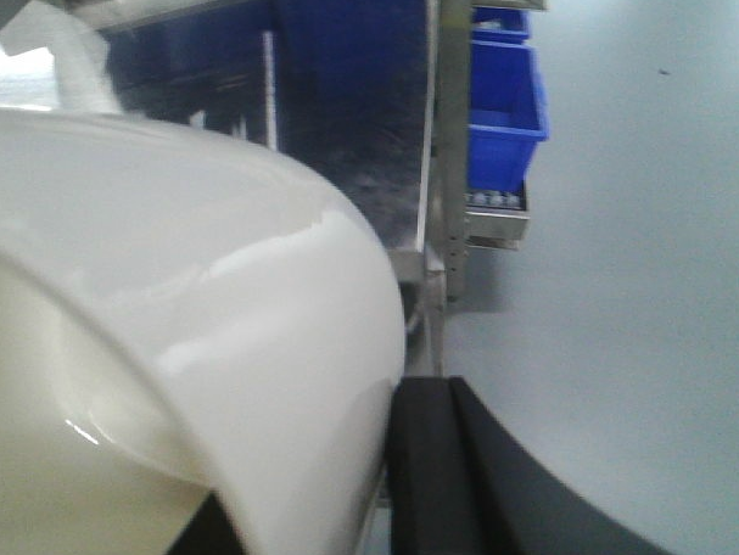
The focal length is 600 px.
The white bin at 158,264 has a depth from the camera of 3.0 inches.
Relative to the camera, point 163,506 sits at a depth of 6.5 inches.
Going straight from point 390,386 to the white bin at 158,264 covers 2.2 inches.
The real-world distance between point 569,301 and point 163,506 is approximately 52.5 inches.
The estimated depth of point 592,254 from the camera is 46.0 inches.
The camera's distance to point 66,231 comes out to 2.9 inches.
Relative to the camera, point 339,223 sits at a depth of 4.5 inches.
